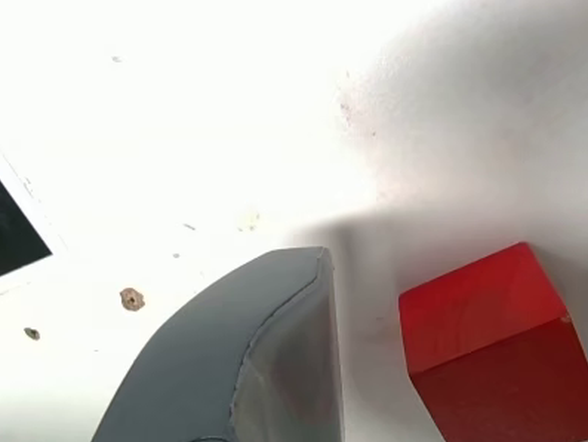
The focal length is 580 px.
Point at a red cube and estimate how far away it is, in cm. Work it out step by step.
Pixel: (499, 358)
Edges: (420, 395), (577, 332)
Span in the image = √((577 − 420)² + (395 − 332)²) = 169 px
Real span ≈ 3.9 cm
Distance from the camera = focal length × real span / span in the image = 580 × 3.9 / 169 = 13.4 cm
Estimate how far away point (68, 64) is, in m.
0.144
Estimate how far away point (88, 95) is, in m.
0.148
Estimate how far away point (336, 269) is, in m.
0.170
